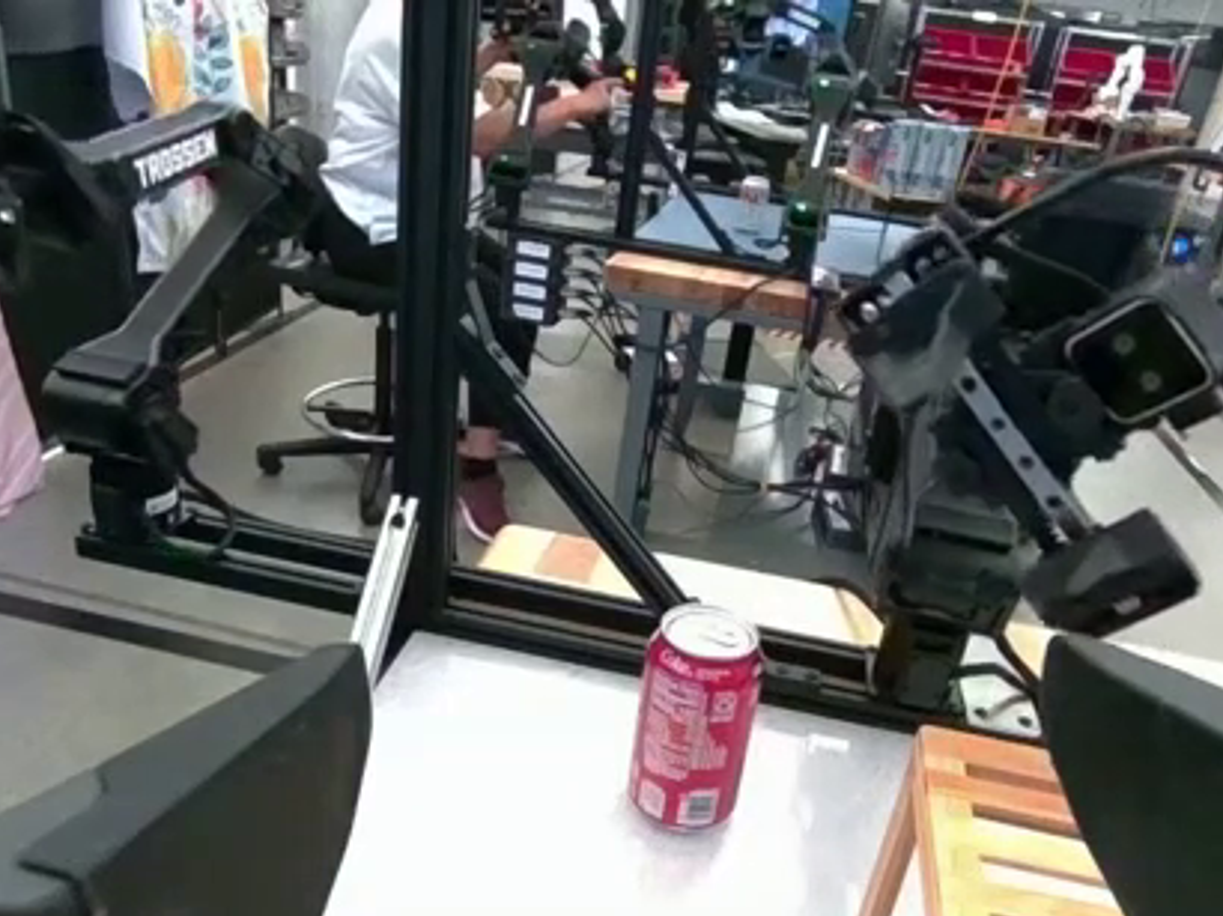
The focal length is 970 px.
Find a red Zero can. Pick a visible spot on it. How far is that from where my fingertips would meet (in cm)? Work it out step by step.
Where the fingertips would meet: pixel (707, 706), depth ≈ 10.9 cm
Red Zero can: pixel (705, 651), depth ≈ 51.7 cm
Forward = object depth - fingertip depth = 51.7 - 10.9 = 40.8 cm
Right of the fingertips ≈ 3.8 cm
Down from the fingertips ≈ 4.0 cm
Total distance = √(forward² + right² + down²) = √(40.8² + 3.8² + 4.0²) = 41.2 cm
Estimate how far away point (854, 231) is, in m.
1.98
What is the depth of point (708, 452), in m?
3.15
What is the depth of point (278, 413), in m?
3.15
